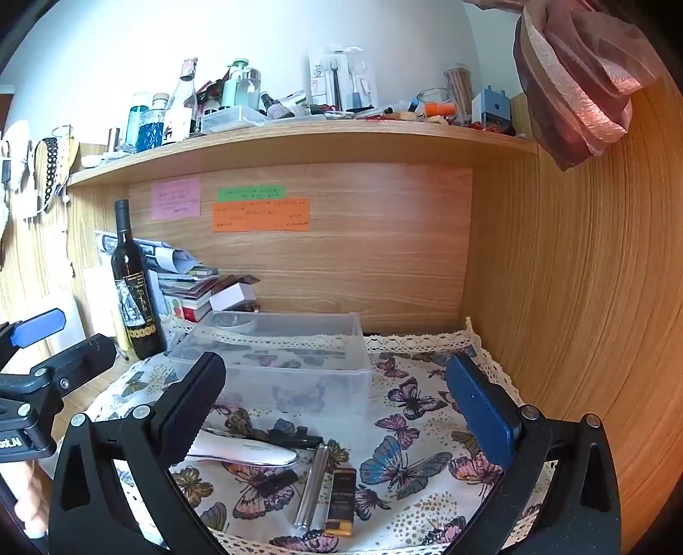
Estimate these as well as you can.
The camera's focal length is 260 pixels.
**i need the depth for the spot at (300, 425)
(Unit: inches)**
11.2 inches

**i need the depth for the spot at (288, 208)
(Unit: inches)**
18.9 inches

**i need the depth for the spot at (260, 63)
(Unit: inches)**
15.7 inches

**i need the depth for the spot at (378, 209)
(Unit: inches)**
18.5 inches

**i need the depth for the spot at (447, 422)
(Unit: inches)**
10.9 inches

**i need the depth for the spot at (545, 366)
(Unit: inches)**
8.8 inches

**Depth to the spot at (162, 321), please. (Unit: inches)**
16.6 inches

